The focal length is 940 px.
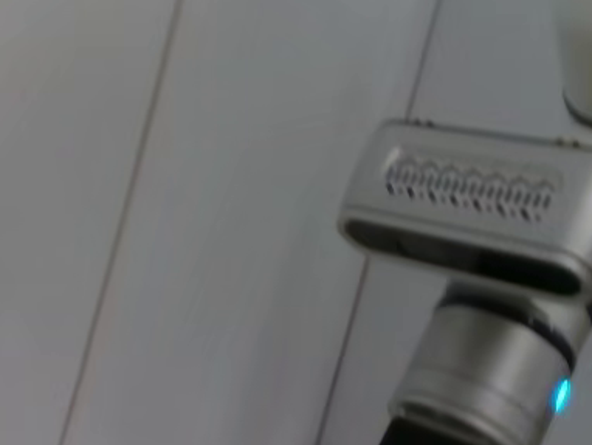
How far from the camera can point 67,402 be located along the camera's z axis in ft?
2.01

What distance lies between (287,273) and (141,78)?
0.27 meters

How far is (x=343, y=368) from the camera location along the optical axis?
3.070ft

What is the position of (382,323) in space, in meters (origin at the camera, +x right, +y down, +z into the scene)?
(0.084, 0.099, 0.926)

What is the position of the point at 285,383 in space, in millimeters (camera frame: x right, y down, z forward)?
(-9, 146, 853)

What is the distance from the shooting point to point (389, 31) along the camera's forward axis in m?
0.87

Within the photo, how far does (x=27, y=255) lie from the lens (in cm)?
55.2

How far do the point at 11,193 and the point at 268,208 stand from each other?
26.8 centimetres

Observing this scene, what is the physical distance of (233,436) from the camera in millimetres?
797

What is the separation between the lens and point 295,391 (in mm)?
871

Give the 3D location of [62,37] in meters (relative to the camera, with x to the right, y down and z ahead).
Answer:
(-0.133, -0.105, 0.538)

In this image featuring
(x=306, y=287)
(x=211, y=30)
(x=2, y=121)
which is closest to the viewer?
(x=2, y=121)

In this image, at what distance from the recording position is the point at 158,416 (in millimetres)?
702

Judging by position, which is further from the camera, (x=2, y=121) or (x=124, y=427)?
(x=124, y=427)

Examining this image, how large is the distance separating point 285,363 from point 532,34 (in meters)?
0.38

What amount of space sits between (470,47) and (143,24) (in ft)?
1.40

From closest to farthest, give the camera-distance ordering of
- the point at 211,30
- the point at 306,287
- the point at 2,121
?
1. the point at 2,121
2. the point at 211,30
3. the point at 306,287

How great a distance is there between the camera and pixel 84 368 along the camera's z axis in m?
0.62

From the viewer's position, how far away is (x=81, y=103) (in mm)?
560

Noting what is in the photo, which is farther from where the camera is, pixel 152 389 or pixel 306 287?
pixel 306 287

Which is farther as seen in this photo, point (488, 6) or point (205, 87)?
point (488, 6)

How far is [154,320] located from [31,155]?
177 mm

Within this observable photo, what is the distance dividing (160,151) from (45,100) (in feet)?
0.36
